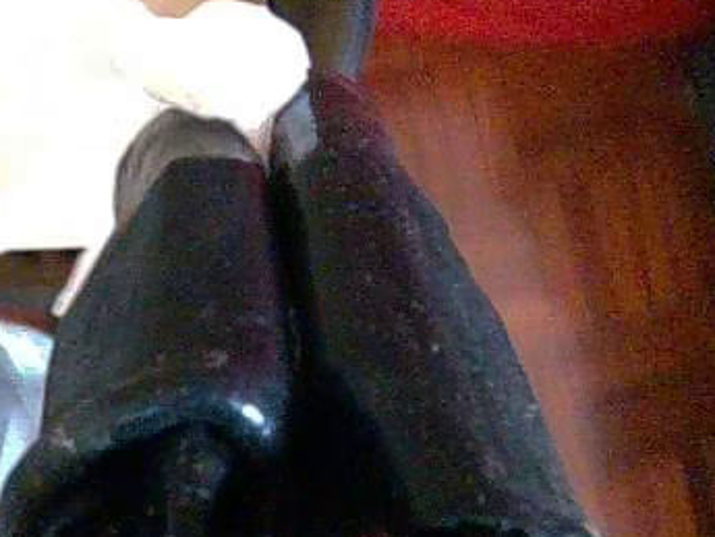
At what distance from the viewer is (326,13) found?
1.289ft

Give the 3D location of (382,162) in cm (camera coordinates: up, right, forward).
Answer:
(0.9, 0.2, 7.0)

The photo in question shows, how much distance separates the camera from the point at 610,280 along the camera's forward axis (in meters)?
0.705

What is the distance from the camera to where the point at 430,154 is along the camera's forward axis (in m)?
0.656

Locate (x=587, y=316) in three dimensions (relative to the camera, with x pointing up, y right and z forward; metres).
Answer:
(-0.038, 0.183, 0.708)

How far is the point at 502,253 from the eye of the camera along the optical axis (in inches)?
26.89

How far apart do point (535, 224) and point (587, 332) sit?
10.1 cm

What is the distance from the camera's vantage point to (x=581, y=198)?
0.690m

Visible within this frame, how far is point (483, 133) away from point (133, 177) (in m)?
0.612

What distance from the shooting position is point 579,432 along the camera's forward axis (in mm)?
723

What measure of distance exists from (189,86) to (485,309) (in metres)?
0.034

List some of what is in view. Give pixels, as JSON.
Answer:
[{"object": "white crumpled paper", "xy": [77, 117]}]

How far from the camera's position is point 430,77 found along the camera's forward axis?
649 mm

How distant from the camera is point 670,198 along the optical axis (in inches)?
27.65
